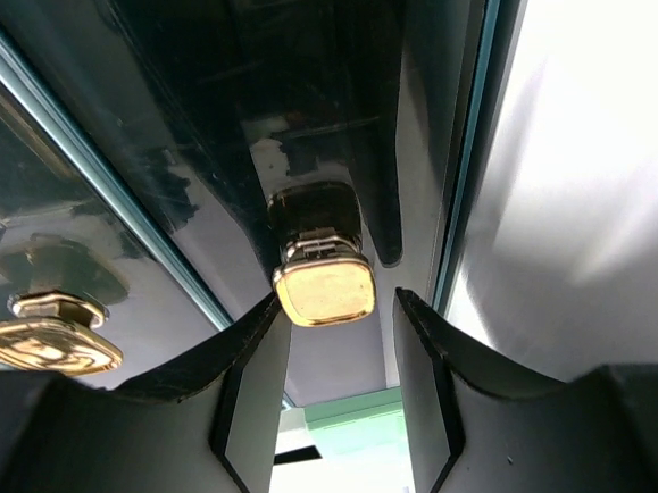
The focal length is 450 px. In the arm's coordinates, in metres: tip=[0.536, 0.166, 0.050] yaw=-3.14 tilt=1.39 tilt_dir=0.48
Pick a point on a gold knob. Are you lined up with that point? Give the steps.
Gold knob: pixel (51, 337)
Spot straight below the gripper: (341, 297)
Error right in the picture ≈ -0.002 m
Error up in the picture ≈ 0.027 m, after correcting for the viewing angle (in raw pixels, the point is below the landing spot)
Picture right, in the arm's axes = (cos(yaw), sin(yaw)) = (cos(-3.14), sin(-3.14)) = (-1.000, -0.002)
Picture up, in the arm's axes = (-sin(yaw), cos(yaw)) = (0.002, -1.000)
Move = error right × picture right + error up × picture up = -0.002 × (-1.000, -0.002) + 0.027 × (0.002, -1.000) = (0.002, -0.027) m
New position = tip + move = (0.536, 0.166) + (0.002, -0.027) = (0.538, 0.139) m
Length of the move = √(0.002² + (-0.027)²) = 0.027 m
Lined up (within 0.02 m)? 0.027 ≥ 0.02, so no
